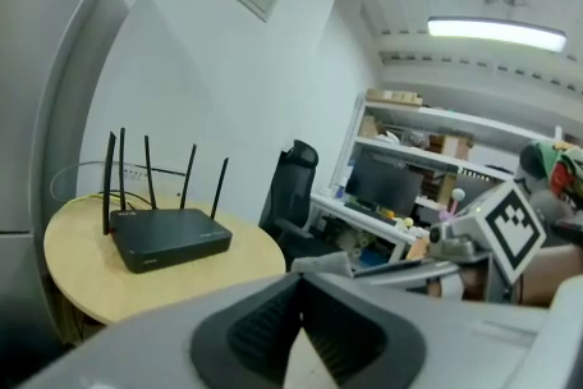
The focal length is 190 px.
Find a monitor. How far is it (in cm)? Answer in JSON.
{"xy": [376, 182], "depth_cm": 159.4}
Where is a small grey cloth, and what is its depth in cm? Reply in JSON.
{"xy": [336, 262], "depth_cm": 15.2}
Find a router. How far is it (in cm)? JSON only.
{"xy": [154, 237], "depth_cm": 31.4}
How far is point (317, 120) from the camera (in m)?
1.611
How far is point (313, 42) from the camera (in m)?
0.996
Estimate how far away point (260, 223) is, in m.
1.198
